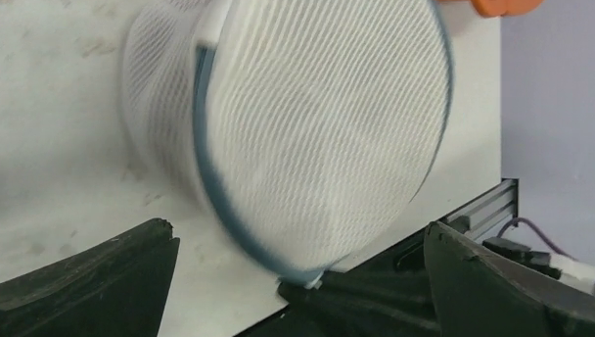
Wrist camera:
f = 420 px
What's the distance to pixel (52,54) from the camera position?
around 241 mm
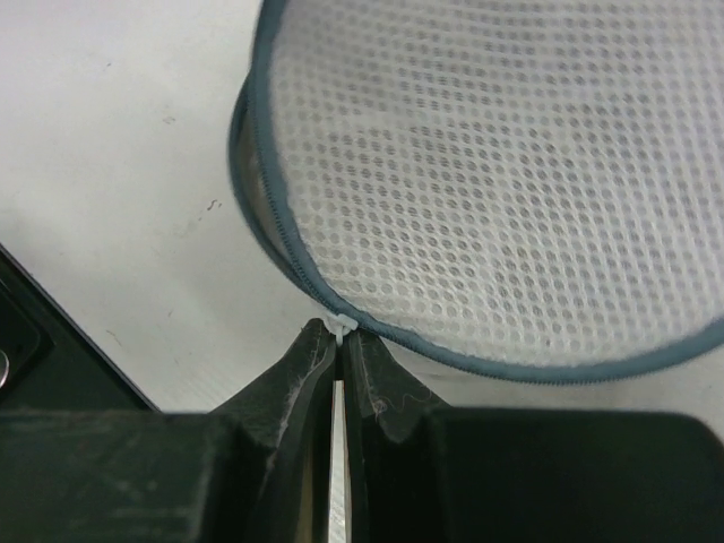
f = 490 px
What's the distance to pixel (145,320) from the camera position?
around 287 mm
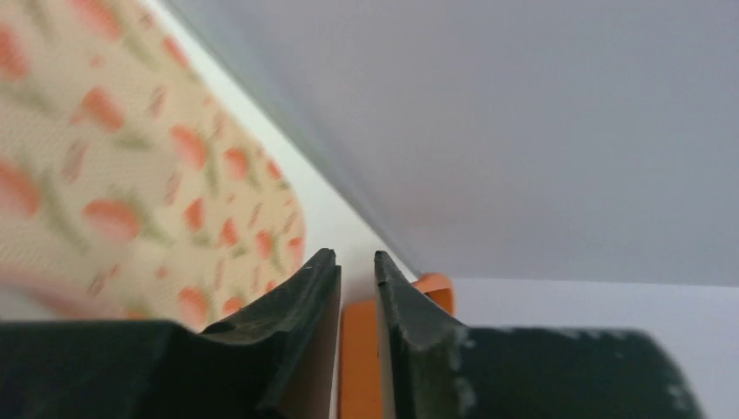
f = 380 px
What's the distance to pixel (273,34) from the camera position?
around 330 mm
